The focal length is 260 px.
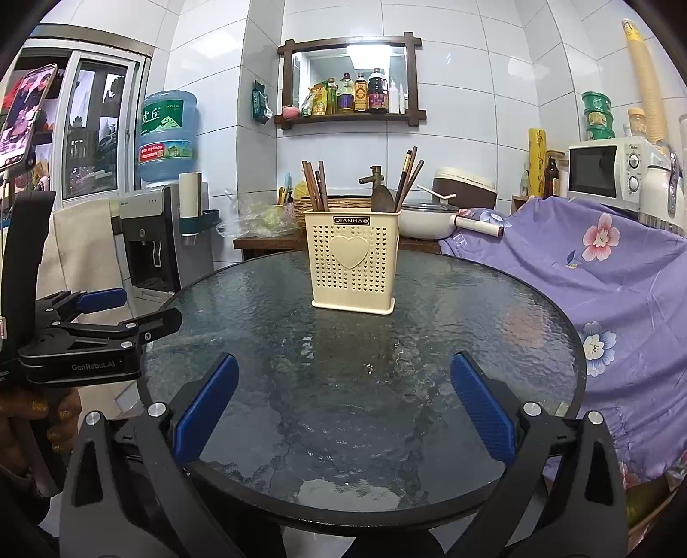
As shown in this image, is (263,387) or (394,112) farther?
(394,112)

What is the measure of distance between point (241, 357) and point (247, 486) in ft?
0.588

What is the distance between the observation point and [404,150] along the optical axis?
1205 millimetres

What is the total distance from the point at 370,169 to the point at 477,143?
59.4 cm

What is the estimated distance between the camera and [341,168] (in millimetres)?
1287

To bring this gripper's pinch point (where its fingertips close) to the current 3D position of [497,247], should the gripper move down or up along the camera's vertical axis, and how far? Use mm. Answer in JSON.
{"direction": "up", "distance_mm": 133}

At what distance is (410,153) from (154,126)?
0.978 meters

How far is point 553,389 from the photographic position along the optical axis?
0.685 ft

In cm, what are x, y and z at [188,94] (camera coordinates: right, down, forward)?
(-63.6, -75.2, 75.2)

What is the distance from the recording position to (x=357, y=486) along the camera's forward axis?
0.485ft

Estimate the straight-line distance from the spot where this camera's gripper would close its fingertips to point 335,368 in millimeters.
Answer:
173

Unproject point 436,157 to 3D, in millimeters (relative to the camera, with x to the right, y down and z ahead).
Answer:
(476, -605, 1188)

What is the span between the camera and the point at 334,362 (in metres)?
0.299

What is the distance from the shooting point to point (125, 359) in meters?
0.093

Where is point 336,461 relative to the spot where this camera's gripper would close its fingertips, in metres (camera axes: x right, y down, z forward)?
(-0.006, 0.109, 0.041)

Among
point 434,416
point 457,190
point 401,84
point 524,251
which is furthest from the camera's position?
point 401,84

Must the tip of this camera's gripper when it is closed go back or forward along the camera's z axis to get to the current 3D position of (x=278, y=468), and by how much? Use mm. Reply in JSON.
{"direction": "forward", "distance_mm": 31}

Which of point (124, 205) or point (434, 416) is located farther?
point (124, 205)

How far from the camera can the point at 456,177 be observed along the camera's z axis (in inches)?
39.43

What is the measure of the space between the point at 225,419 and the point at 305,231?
36.01 inches

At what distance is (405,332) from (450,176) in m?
0.900

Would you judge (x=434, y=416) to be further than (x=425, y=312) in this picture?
No

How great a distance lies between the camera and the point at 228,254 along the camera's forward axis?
43.35 inches

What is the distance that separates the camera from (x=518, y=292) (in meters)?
0.474

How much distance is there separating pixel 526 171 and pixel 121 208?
1939mm

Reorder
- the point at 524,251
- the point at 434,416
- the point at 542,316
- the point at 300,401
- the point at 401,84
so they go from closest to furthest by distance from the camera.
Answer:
the point at 434,416, the point at 300,401, the point at 542,316, the point at 524,251, the point at 401,84

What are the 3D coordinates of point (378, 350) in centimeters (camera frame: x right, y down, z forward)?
(4.4, 9.2, 32.0)
